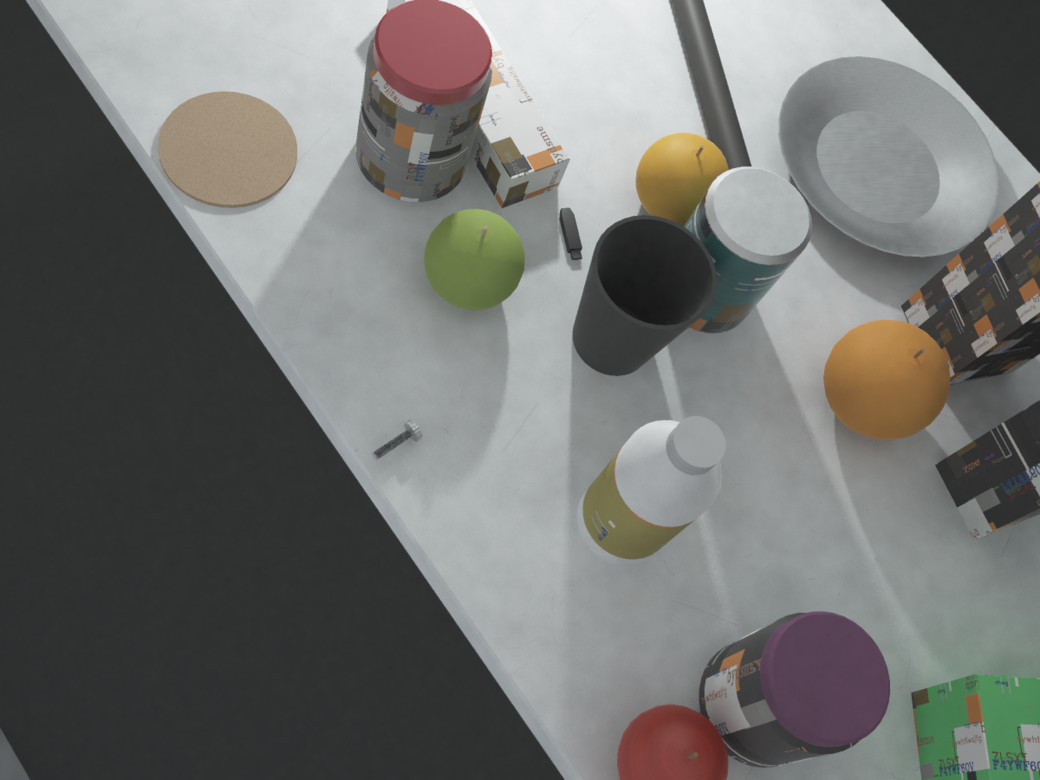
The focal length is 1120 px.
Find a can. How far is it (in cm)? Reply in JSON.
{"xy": [748, 240], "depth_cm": 71.6}
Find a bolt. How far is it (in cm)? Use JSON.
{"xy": [399, 439], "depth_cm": 72.1}
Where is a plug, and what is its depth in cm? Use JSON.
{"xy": [570, 233], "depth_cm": 81.4}
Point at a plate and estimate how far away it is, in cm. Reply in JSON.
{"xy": [888, 156], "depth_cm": 91.1}
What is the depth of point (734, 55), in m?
0.925
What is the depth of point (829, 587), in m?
0.753
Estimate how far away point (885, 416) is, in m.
0.750
